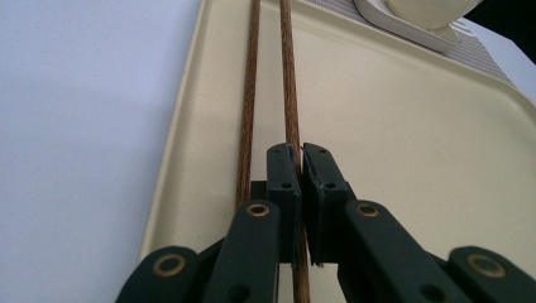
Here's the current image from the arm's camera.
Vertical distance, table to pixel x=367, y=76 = 0 cm
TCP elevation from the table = 2 cm
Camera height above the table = 11 cm
